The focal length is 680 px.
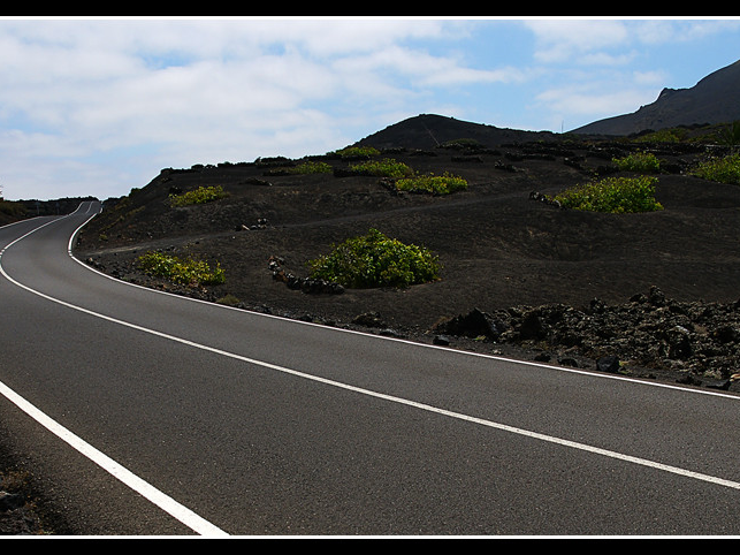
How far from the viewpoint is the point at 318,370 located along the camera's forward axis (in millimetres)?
9078

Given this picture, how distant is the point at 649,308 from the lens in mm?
14555

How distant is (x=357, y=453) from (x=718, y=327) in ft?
30.5

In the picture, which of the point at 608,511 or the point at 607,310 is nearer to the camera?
the point at 608,511

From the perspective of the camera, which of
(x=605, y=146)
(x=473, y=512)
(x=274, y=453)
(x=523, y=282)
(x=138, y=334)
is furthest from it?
(x=605, y=146)

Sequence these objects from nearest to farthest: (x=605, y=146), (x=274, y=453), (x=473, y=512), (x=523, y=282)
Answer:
1. (x=473, y=512)
2. (x=274, y=453)
3. (x=523, y=282)
4. (x=605, y=146)

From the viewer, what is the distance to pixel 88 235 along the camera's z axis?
125 feet

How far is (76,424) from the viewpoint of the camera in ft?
22.0

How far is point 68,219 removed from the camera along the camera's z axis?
56.6 m

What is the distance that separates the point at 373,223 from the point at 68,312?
1418cm

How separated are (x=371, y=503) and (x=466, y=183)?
33.5m

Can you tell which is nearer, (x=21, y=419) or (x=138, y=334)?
(x=21, y=419)

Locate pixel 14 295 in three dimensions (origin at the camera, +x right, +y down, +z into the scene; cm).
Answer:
(-886, 44, 1660)

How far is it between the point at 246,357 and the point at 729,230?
2192 centimetres

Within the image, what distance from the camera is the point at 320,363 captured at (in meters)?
9.52

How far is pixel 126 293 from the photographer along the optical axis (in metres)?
17.3

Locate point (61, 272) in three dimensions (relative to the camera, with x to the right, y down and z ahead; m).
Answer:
(-10.28, -0.17, 22.25)

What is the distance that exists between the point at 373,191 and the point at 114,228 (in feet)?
47.2

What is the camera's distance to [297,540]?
418 cm

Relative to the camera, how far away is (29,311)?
14062 mm

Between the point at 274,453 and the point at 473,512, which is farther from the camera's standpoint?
the point at 274,453

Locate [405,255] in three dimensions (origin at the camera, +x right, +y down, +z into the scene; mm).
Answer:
(984, -625, 18861)

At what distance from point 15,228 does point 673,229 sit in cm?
4212
